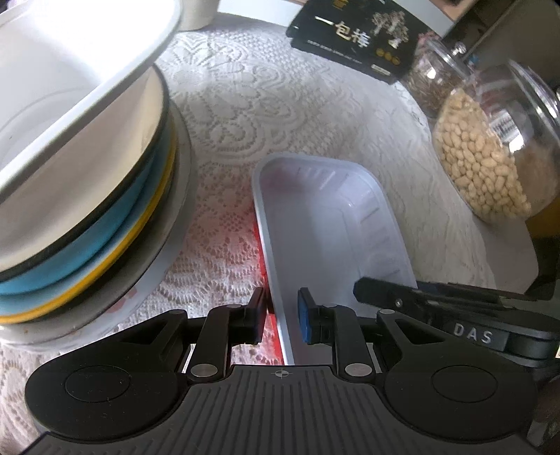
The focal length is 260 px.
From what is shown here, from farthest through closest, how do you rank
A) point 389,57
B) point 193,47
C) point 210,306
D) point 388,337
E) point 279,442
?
point 389,57
point 193,47
point 210,306
point 388,337
point 279,442

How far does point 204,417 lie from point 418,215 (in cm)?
30.7

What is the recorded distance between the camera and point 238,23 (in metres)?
0.341

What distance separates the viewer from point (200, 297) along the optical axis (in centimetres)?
15.5

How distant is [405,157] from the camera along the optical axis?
0.333 m

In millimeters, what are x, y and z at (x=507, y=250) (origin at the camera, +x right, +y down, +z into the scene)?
(481, 42, 405)

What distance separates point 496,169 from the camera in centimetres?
27.9

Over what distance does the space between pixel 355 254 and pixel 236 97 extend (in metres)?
0.198

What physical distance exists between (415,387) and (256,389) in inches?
1.52

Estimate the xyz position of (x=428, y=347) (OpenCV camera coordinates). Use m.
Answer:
(0.044, 0.035, 0.064)

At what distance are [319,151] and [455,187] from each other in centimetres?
27.9

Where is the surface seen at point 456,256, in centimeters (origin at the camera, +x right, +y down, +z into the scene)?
(23.1, 3.3, 29.1)

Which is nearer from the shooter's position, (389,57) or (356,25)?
(356,25)

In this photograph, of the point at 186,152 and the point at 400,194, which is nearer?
the point at 186,152

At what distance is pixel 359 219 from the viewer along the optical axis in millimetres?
215

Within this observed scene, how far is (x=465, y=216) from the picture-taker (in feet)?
1.150

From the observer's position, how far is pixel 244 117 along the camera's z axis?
0.239 meters

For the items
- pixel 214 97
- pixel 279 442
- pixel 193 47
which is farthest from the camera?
pixel 193 47

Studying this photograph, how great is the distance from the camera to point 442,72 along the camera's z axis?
38.1 centimetres

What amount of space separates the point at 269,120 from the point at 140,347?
23.9cm

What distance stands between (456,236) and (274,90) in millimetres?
309

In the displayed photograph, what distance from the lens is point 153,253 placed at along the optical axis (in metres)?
0.099

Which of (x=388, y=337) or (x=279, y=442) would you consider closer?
(x=279, y=442)
